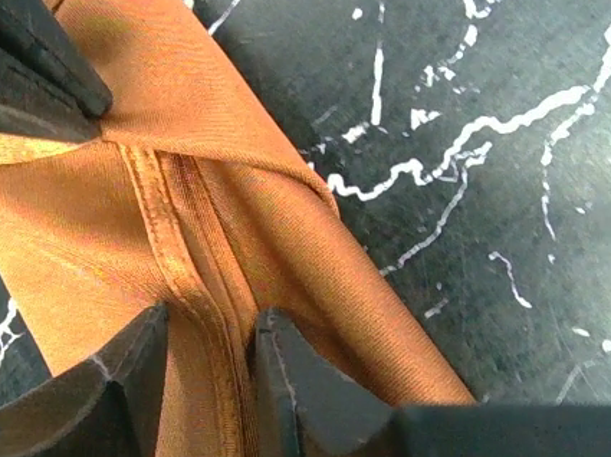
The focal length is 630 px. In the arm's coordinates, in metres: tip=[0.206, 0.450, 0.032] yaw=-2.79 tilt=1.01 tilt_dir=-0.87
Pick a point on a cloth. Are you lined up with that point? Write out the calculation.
Cloth: at (174, 211)
Going straight down, the gripper lands at: (208, 319)
Gap right in the picture ≈ -0.006 m
Gap up in the picture ≈ 0.025 m
Picture right, in the arm's axes = (cos(yaw), sin(yaw)) = (cos(-2.79), sin(-2.79)) = (-0.939, -0.344)
Picture up, in the arm's axes = (-sin(yaw), cos(yaw)) = (0.344, -0.939)
Move = gap right × picture right + gap up × picture up = -0.006 × (-0.939, -0.344) + 0.025 × (0.344, -0.939) = (0.014, -0.021) m
Target = tip + move = (0.206, 0.450) + (0.014, -0.021) = (0.220, 0.429) m
Length of the move = √(0.014² + (-0.021)²) = 0.025 m
Lined up (within 0.02 m)? 0.025 ≥ 0.02, so no
